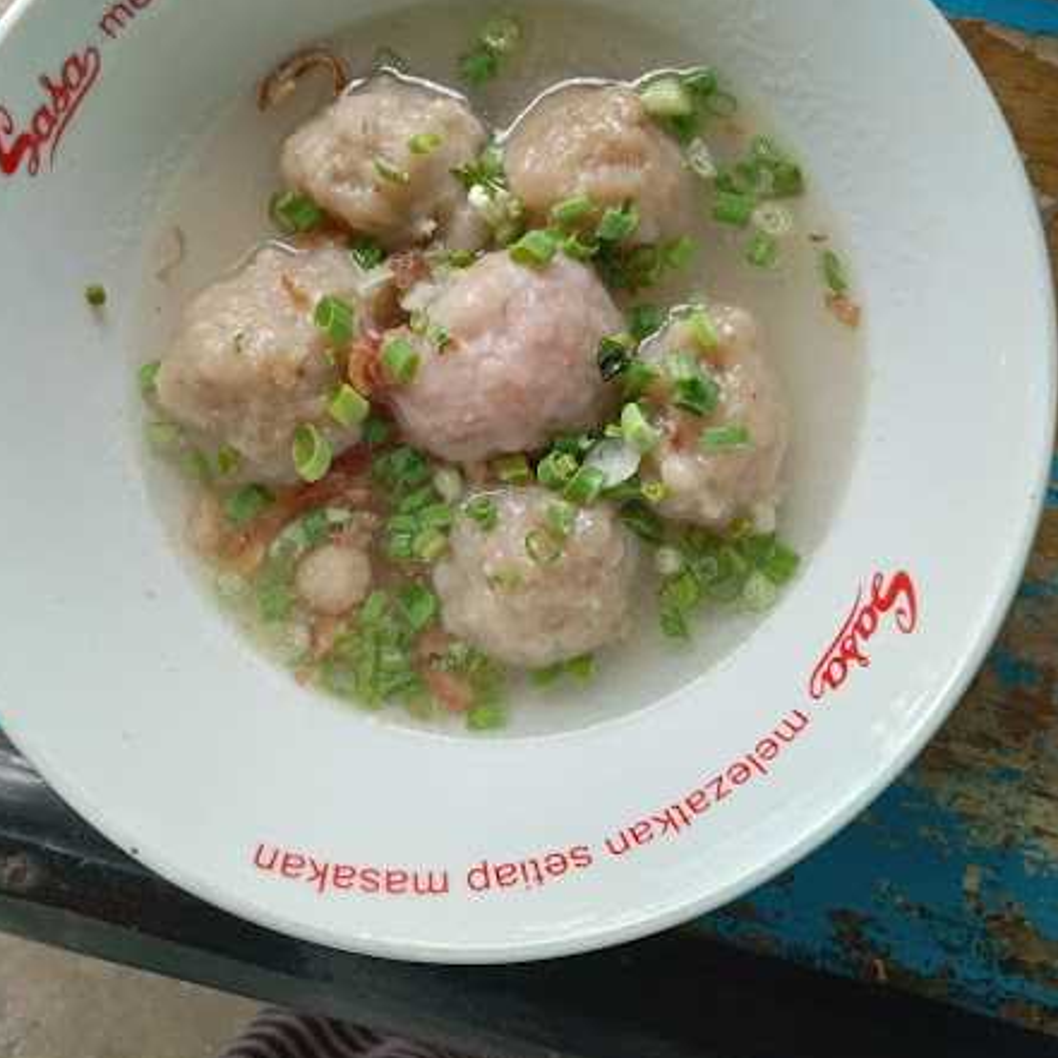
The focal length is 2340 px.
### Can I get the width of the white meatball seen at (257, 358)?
4.0cm.

